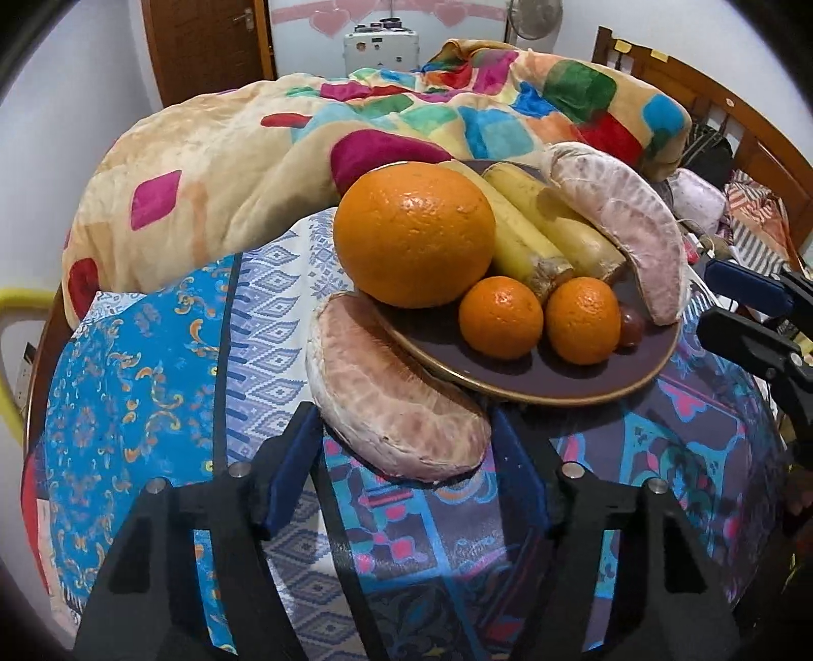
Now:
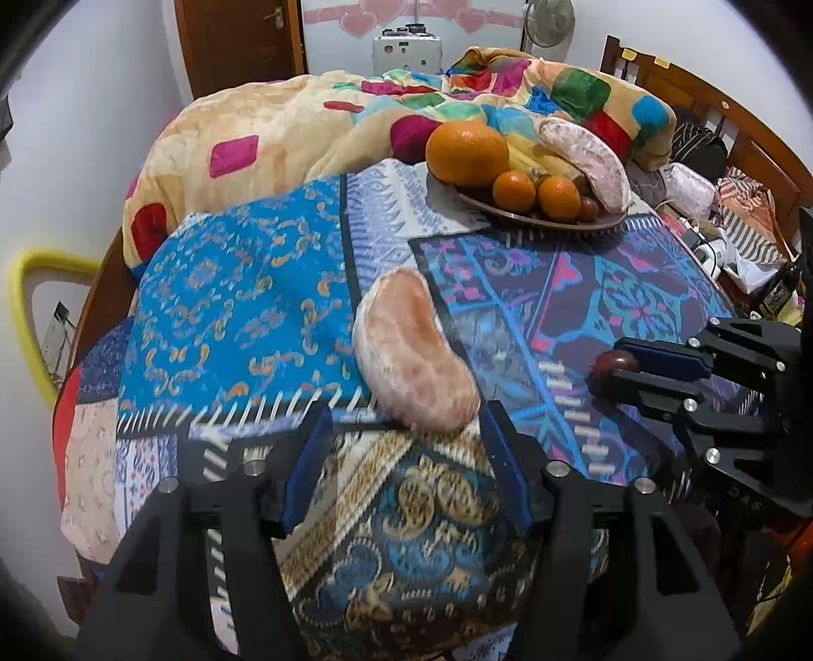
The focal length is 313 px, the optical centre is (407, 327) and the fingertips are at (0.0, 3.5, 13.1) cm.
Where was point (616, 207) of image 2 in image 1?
[668, 317]
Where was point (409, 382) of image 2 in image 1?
out of view
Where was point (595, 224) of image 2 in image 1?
[635, 359]
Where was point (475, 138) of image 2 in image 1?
[428, 210]
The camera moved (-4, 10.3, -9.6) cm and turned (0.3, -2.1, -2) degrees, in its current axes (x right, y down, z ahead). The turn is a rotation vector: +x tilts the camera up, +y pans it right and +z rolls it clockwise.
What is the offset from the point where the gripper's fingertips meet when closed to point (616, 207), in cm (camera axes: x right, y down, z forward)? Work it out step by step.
Same point in image 1: (668, 317)
Lens distortion: too large to triangulate
Estimated depth ≈ 20.9 cm
Right of the camera ≈ 17.9 cm
Down from the camera ≈ -10.2 cm
Offset = (right, down, depth) - fingertips = (17.9, -10.2, 20.9) - (0.0, 3.5, 13.1) = (17.9, -13.7, 7.8) cm
Between the fingers? no
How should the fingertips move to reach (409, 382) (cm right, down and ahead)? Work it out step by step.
Same point in image 1: out of view, so can't triangulate
Estimated depth ≈ 12.7 cm
Right of the camera = (x - centre x) · depth / focal length = (409 - 407) · 12.7 / 313 = 0.1 cm
Down from the camera = (y - centre y) · depth / focal length = (382 - 327) · 12.7 / 313 = 2.2 cm
Offset = (right, down, depth) - fingertips = (0.1, 2.2, 12.7) - (0.0, 3.5, 13.1) = (0.1, -1.3, -0.4) cm
Between the fingers? maybe
